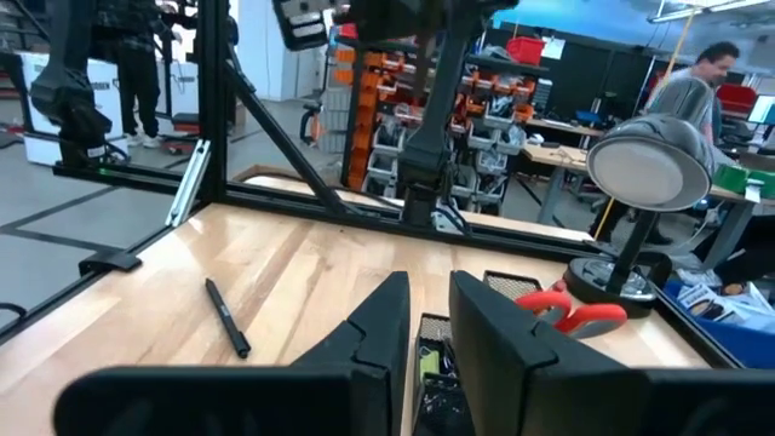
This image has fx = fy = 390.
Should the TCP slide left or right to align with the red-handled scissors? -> Relative to my fingers, the red-handled scissors is on my right.
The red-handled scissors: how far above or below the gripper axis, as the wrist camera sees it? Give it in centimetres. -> Aligning the fingers with the red-handled scissors, as seen in the wrist camera, takes a vertical move of 8.7 centimetres down.
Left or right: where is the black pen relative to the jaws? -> In this image, the black pen sits on the gripper's left.
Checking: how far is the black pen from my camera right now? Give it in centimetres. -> The range from the camera to the black pen is 36.9 centimetres.
